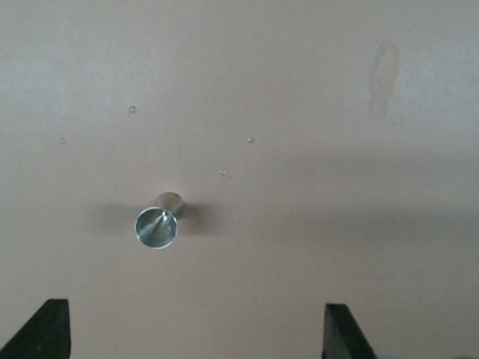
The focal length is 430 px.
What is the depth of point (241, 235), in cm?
60.7
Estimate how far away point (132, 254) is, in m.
0.609
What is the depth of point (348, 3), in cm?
57.4
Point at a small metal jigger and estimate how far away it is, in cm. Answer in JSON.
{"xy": [157, 223], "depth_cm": 50.0}
